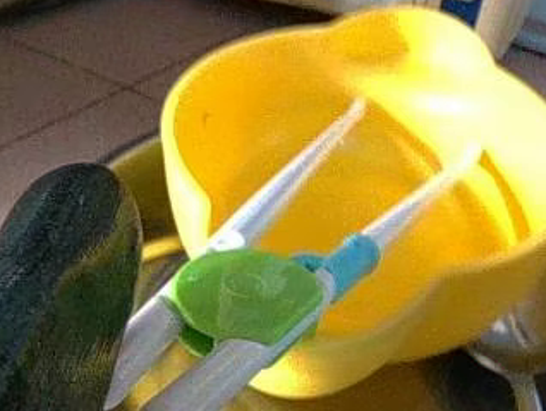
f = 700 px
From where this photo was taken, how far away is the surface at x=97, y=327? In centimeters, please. 8.4 centimeters
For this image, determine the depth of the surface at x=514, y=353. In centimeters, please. 17.2 centimeters
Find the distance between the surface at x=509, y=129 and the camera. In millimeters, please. 206 millimeters
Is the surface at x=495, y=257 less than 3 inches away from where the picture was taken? no
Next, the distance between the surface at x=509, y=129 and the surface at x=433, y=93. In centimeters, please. 3.0 centimeters
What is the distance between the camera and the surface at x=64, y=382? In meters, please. 0.076 meters
